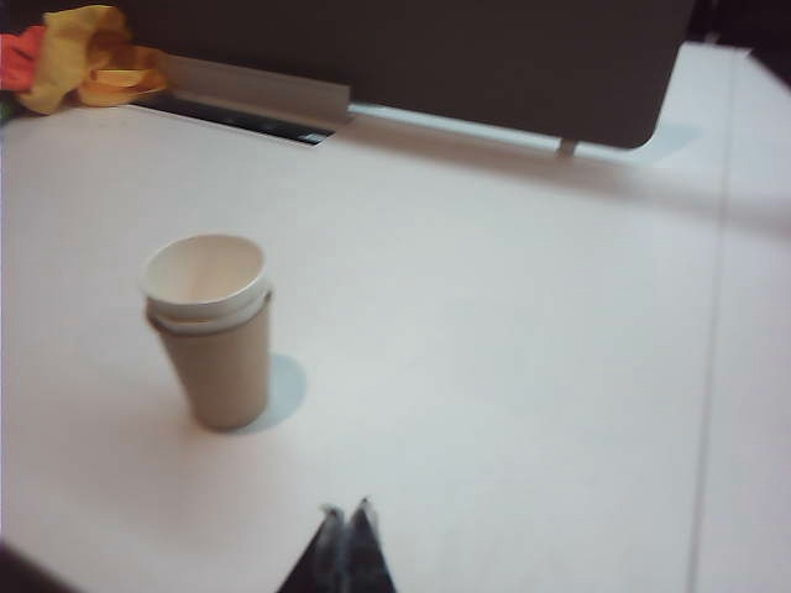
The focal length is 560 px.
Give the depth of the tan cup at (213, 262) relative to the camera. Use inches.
14.5 in.
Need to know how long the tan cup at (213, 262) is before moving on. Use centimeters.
I'd guess 13.1 cm.
